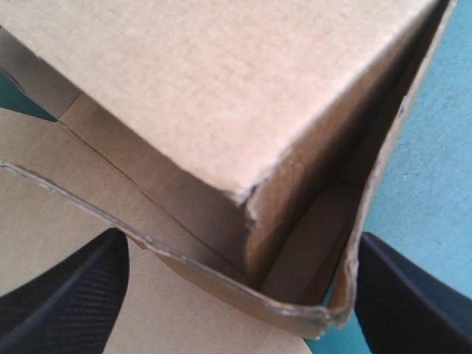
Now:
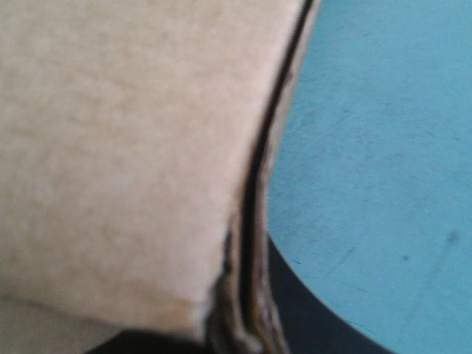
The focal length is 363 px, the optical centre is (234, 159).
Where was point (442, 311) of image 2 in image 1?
out of view
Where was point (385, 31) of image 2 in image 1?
out of view
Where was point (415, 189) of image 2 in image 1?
out of view
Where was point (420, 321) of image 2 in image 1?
out of view
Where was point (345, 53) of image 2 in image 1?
out of view
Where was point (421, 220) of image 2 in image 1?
out of view
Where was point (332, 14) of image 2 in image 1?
out of view
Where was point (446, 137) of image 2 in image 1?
out of view
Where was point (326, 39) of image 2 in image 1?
[470, 23]
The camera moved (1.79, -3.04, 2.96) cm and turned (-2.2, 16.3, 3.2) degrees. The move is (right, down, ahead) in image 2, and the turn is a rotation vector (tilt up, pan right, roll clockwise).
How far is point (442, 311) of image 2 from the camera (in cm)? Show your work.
Same point in image 1: out of view, so can't triangulate
Estimated depth ≈ 24.1 cm
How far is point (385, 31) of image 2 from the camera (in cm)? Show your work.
Same point in image 1: out of view, so can't triangulate
Estimated depth ≈ 30.9 cm
